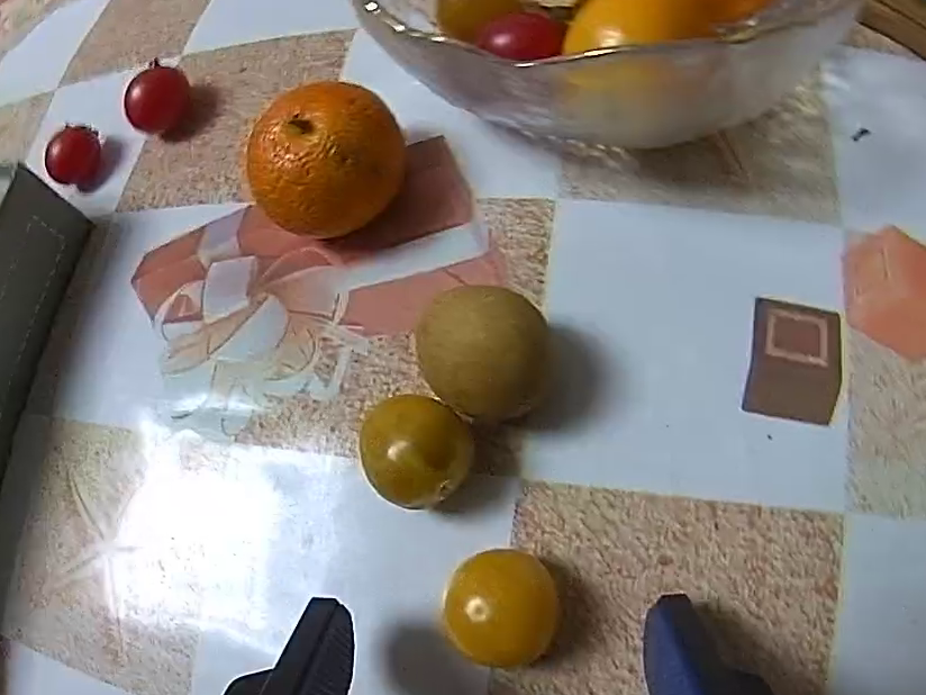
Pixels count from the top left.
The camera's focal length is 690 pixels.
| gripper opening for the yellow cherry tomato at (502, 608) | 0.020 meters. |
| the orange at (328, 152) depth (from camera) | 0.132 meters. |
